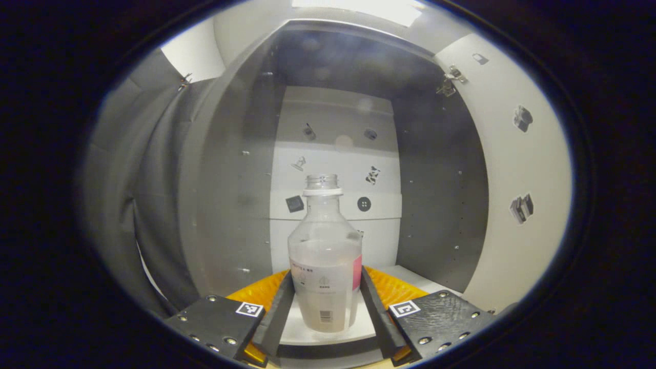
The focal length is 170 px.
Are the camera and the spot at pixel (x=320, y=81) separated by more than 0.6 m?
no
Which of the spot at pixel (x=325, y=68) and the spot at pixel (x=399, y=145) is at the front, depth-wise?
the spot at pixel (x=325, y=68)
Depth of the spot at pixel (x=392, y=197) from the viewer, in meters?
0.468 m
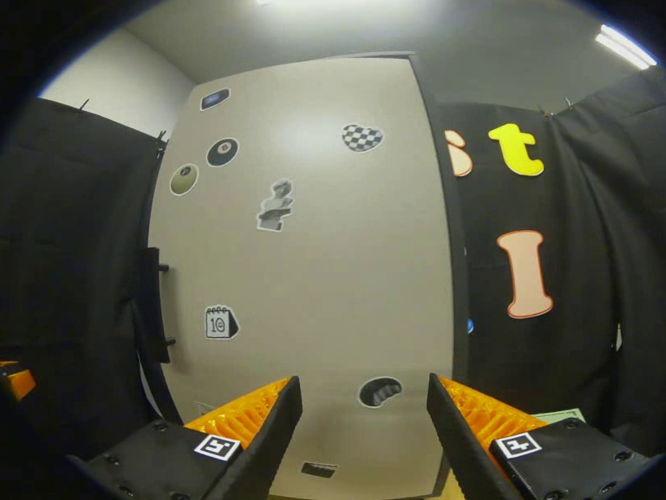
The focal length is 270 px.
Are the camera and the spot at pixel (x=513, y=196) separated by more than 0.54 m?
yes
Which of the spot at pixel (x=451, y=84) and the spot at pixel (x=497, y=329) is at the front, depth-wise?
the spot at pixel (x=497, y=329)
Depth of the spot at pixel (x=512, y=330) from the viewer, in meters?
0.617 m
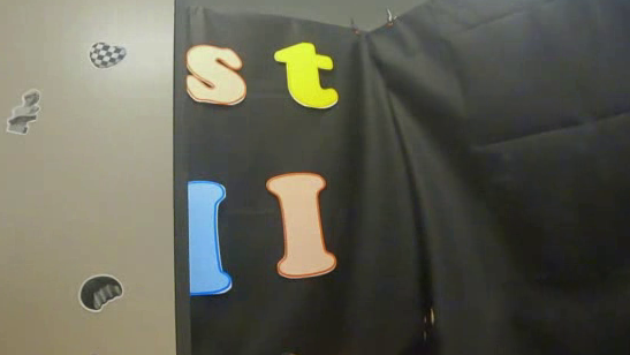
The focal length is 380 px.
Are the camera and the spot at pixel (x=119, y=110) separated by more than 0.9 m?
no
Which of the spot at pixel (x=147, y=1) and the spot at pixel (x=485, y=106) is at the front, depth-wise?
the spot at pixel (x=147, y=1)
Depth of the spot at pixel (x=242, y=74) from the viewer, in meters?
1.059 m
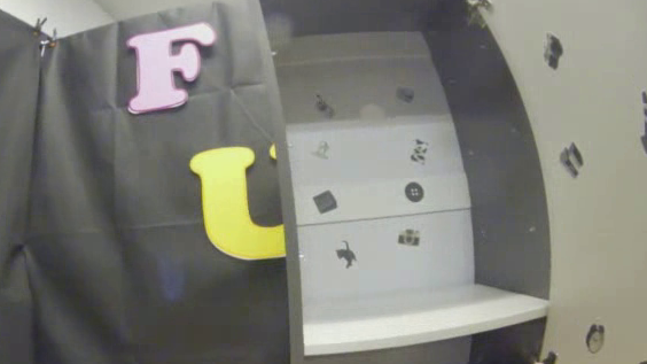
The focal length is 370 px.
Are the camera and the spot at pixel (x=294, y=227) separated by more than 0.9 m?
no
Which of the spot at pixel (x=291, y=250) and the spot at pixel (x=410, y=211) is at the front, depth-wise?
the spot at pixel (x=291, y=250)
Depth of the spot at pixel (x=98, y=157) from the viewer, in meters?
0.948 m
